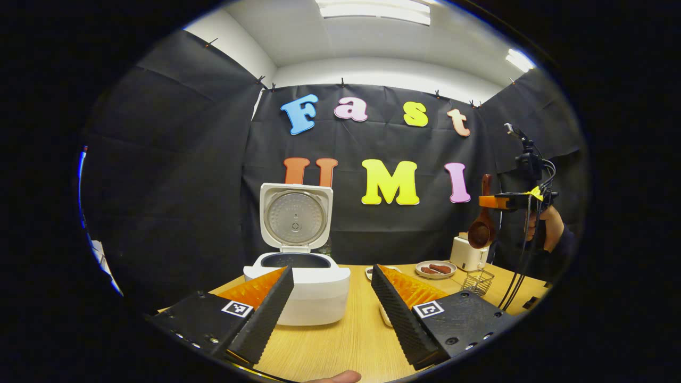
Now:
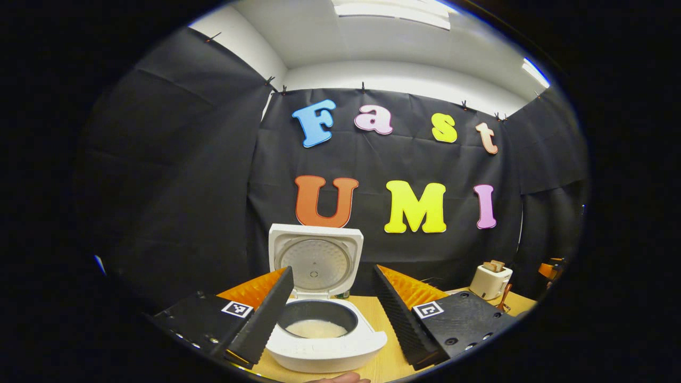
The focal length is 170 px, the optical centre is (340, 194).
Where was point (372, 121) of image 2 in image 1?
[349, 111]
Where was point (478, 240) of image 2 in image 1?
[453, 213]
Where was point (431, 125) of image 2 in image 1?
[403, 112]
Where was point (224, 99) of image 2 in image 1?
[222, 96]
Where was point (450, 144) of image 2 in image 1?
[421, 128]
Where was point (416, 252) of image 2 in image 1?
[392, 222]
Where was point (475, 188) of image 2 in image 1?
[446, 166]
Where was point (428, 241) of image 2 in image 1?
[402, 212]
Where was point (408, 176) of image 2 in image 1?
[381, 155]
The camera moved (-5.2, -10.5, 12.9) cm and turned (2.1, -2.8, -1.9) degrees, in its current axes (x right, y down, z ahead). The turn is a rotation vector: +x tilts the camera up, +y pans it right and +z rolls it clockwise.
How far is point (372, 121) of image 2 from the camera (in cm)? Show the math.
In image 1: (349, 111)
Lens distortion: too large to triangulate
Depth by eye ≈ 86.6 cm
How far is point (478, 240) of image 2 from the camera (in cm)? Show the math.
In image 1: (453, 213)
Lens distortion: too large to triangulate
Depth by eye ≈ 67.2 cm
